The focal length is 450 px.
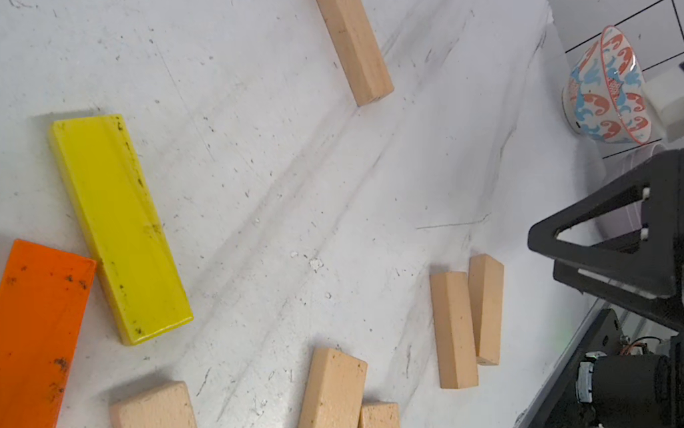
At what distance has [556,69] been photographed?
54.7 centimetres

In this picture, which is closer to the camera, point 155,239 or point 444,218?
point 155,239

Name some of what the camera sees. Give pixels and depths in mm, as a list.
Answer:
- yellow block (123, 232): 178 mm

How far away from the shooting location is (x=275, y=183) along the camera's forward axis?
9.97 inches

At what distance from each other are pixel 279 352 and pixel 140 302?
8.2cm

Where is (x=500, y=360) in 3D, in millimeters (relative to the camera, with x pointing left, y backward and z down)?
(-114, -332, 102)

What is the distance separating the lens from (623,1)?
59.8 centimetres

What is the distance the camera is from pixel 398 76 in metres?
0.35

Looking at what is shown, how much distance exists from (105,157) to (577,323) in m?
0.45

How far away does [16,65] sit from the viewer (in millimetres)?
180

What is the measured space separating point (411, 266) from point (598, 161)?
0.37 meters

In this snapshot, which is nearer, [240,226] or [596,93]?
[240,226]

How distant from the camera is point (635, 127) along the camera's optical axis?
1.790 ft

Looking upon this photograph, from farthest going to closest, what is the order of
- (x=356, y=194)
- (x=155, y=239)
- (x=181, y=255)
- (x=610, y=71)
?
1. (x=610, y=71)
2. (x=356, y=194)
3. (x=181, y=255)
4. (x=155, y=239)

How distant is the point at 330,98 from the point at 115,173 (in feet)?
0.50

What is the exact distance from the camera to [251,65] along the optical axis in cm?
26.2

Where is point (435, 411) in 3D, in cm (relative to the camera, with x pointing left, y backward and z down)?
(-6.2, -29.7, 12.5)

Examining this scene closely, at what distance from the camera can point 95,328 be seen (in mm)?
173
